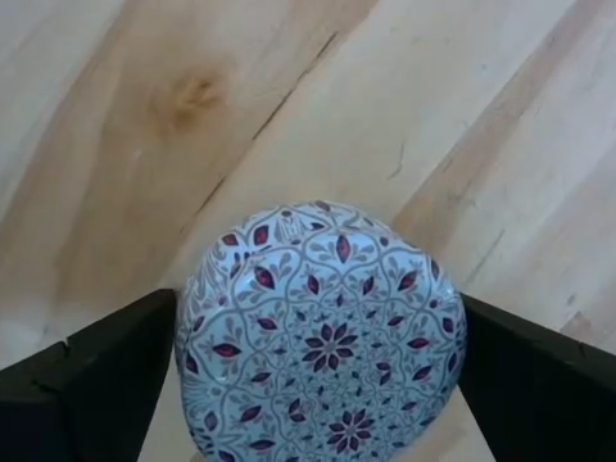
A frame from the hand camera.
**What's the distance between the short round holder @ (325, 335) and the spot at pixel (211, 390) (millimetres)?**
Approx. 25 millimetres

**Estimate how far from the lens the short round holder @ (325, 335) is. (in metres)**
Approx. 0.081 metres

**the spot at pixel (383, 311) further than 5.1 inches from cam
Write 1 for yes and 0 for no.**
0

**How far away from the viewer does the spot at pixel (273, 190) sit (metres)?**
Approx. 0.107 metres

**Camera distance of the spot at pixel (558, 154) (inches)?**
Approx. 5.4 inches

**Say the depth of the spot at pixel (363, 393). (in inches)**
Approx. 3.4 inches

